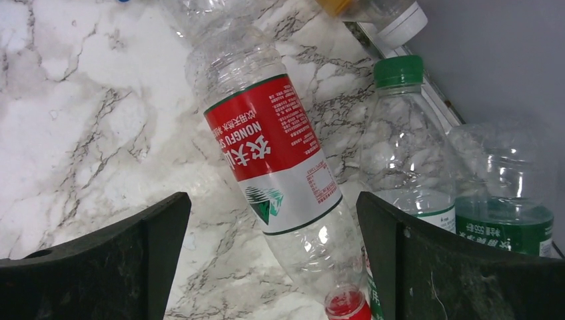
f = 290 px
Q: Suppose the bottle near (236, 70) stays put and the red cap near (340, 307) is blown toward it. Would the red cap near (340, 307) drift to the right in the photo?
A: No
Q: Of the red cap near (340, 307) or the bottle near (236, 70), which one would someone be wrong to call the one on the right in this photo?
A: The bottle
